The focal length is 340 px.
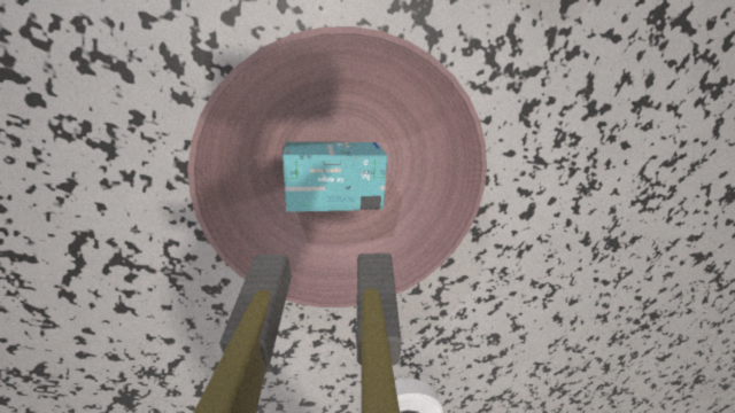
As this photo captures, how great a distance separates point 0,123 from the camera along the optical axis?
205 mm

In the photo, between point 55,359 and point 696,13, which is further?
point 55,359

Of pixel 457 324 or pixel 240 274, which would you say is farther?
pixel 457 324

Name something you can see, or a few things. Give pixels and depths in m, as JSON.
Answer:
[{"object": "box", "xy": [334, 176], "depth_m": 0.212}, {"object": "bowl", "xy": [338, 107], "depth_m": 0.228}]

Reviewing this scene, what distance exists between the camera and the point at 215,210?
20.8 cm

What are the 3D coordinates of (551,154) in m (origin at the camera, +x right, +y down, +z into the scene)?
(0.148, -0.042, 0.275)

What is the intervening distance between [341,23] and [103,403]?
37.8cm

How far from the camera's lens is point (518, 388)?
15.65 inches

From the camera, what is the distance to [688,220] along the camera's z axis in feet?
1.081

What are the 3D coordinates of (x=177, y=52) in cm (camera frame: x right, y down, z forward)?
(-11.4, -9.2, 20.5)

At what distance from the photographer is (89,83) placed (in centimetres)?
20.4

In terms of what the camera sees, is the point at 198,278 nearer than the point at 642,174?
Yes

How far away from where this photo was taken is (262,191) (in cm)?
23.7

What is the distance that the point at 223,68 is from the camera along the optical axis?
0.696ft

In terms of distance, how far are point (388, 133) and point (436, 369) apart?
0.261 m

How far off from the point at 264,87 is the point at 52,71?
12.4 centimetres

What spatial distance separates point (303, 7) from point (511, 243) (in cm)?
24.8

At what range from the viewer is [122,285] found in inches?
10.32
